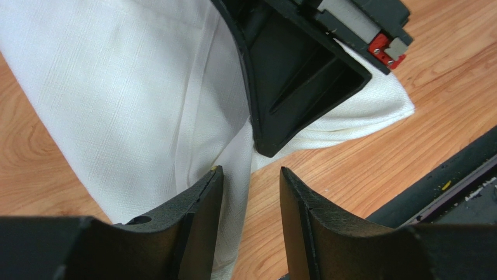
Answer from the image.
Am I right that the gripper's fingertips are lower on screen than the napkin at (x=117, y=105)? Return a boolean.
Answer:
True
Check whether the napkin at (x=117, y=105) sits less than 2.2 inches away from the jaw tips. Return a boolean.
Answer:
False
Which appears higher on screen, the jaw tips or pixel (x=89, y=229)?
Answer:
The jaw tips
